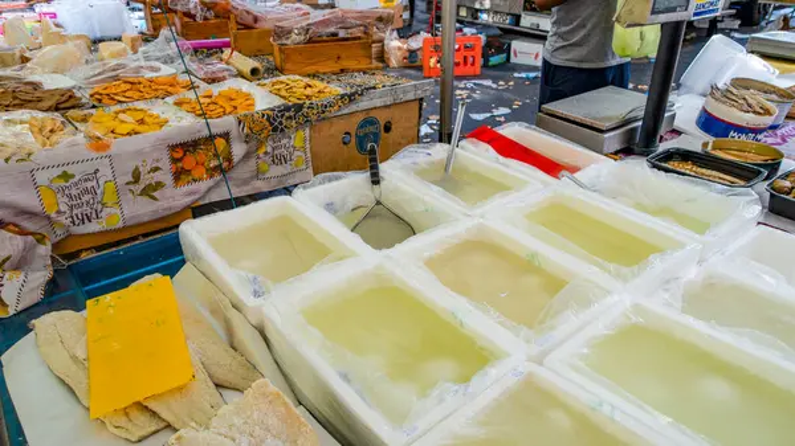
the metal slotted spoon at [380, 213] width estimate: 0.12 m
the metal slotted spoon at [380, 213] → the scale platform at [599, 118] length: 0.75 m
real length of the scale platform at [599, 118]: 0.42 m
sensor-to-scale platform at [599, 118] distance: 1.87 m
